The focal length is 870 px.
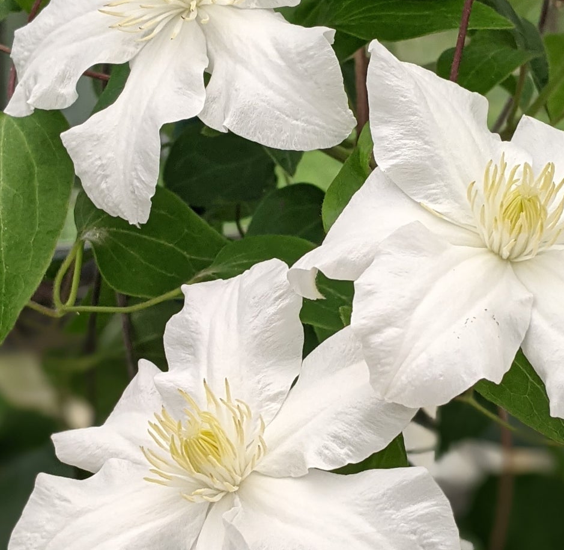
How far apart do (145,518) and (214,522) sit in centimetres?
2

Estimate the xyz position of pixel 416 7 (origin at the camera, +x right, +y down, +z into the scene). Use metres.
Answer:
(0.05, -0.10, 0.34)

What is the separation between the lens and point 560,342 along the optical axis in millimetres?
264

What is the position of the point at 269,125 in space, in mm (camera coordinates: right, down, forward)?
(-4, -50, 295)

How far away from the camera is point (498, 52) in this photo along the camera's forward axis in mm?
356

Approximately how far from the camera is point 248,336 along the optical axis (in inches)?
12.1

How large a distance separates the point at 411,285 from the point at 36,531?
0.52 feet

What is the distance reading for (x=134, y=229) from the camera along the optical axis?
0.36 metres

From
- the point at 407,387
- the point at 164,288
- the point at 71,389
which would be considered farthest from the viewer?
the point at 71,389

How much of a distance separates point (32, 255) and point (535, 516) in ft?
1.91

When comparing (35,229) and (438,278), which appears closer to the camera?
(438,278)

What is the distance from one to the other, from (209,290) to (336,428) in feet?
0.23

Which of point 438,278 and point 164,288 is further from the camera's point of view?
point 164,288

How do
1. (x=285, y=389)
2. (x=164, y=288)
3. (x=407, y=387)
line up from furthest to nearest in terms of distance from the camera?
(x=164, y=288) → (x=285, y=389) → (x=407, y=387)

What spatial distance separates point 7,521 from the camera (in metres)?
0.67

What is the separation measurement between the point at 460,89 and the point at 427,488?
135 millimetres

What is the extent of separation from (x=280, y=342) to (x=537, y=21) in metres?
0.26

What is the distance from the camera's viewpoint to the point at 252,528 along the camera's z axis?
29 centimetres

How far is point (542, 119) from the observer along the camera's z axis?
0.44m

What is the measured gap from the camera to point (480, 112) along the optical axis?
0.30 metres

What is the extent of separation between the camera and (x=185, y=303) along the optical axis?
32cm

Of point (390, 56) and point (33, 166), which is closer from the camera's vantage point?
point (390, 56)

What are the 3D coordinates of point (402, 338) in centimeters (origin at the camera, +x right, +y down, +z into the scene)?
(4, 2, 25)
